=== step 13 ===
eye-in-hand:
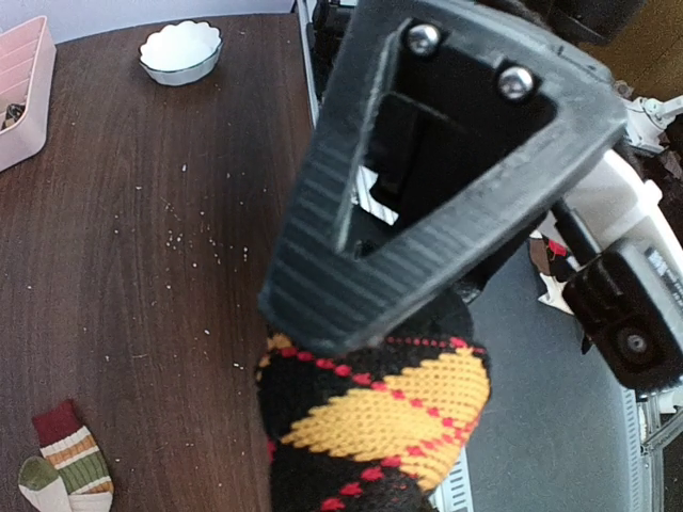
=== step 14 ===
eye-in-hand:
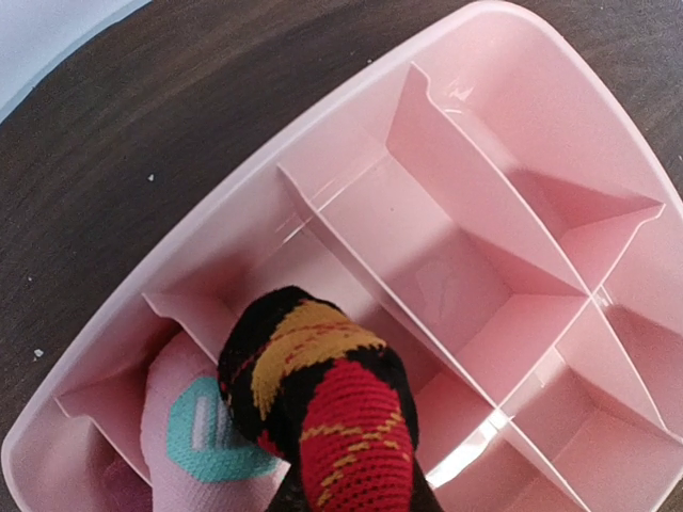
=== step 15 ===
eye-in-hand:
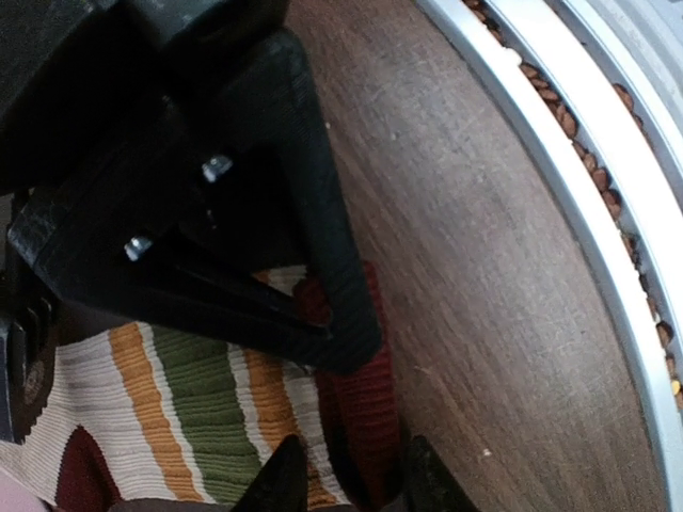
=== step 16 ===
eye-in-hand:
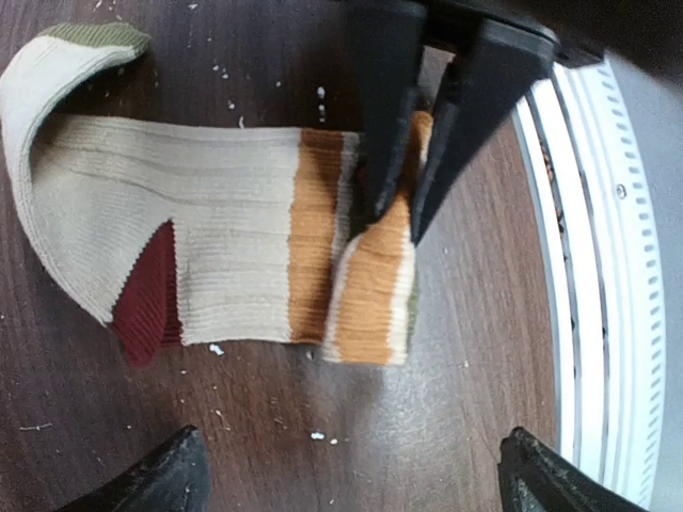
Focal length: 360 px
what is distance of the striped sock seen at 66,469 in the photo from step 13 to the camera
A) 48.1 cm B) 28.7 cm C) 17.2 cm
B

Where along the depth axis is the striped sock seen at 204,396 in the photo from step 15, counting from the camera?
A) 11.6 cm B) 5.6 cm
A

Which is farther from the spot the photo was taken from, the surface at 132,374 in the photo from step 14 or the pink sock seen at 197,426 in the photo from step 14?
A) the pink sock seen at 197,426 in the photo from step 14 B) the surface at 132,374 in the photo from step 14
B

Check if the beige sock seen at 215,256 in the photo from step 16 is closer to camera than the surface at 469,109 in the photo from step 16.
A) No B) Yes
A

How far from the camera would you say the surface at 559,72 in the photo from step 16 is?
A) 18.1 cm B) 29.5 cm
A

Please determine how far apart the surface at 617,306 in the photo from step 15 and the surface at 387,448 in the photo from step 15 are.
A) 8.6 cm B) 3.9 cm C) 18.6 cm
A

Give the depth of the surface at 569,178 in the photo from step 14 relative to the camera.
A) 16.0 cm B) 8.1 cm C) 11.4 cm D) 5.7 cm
A

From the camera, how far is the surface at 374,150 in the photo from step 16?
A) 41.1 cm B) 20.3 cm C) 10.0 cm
C

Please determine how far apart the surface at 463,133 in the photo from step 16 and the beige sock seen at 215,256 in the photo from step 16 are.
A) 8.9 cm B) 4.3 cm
A

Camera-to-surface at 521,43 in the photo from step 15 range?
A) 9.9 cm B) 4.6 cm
A

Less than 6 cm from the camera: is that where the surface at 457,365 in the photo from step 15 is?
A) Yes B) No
B

